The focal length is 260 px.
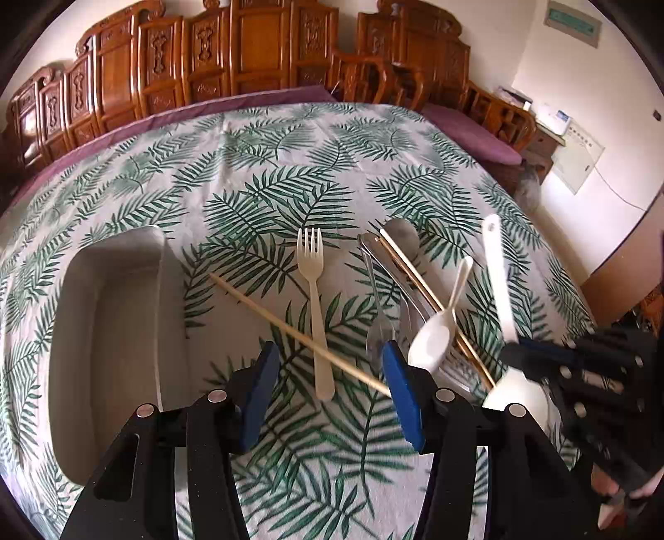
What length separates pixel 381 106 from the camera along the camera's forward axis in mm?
546

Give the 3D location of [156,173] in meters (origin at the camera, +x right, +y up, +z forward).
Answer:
(-0.279, 0.174, 0.308)

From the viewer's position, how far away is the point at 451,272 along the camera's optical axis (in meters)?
0.26

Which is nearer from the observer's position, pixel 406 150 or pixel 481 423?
pixel 481 423

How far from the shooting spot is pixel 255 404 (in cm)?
7.9

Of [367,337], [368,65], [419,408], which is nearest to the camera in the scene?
[419,408]

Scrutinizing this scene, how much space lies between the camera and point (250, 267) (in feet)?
0.76

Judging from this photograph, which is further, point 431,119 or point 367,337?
point 431,119

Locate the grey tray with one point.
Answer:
(112, 332)

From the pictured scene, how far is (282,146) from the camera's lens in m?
0.36

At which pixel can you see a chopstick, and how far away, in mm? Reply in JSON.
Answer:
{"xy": [291, 328], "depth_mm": 191}

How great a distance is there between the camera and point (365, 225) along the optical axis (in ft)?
0.92

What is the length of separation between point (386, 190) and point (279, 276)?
192mm

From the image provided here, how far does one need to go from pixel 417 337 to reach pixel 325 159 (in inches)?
11.33

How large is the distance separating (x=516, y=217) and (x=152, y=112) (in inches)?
54.84

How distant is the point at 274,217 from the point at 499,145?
3.716 feet

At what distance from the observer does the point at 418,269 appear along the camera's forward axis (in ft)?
0.83

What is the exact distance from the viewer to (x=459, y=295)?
22.7cm

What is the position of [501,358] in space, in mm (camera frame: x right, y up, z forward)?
(111, -50, 135)
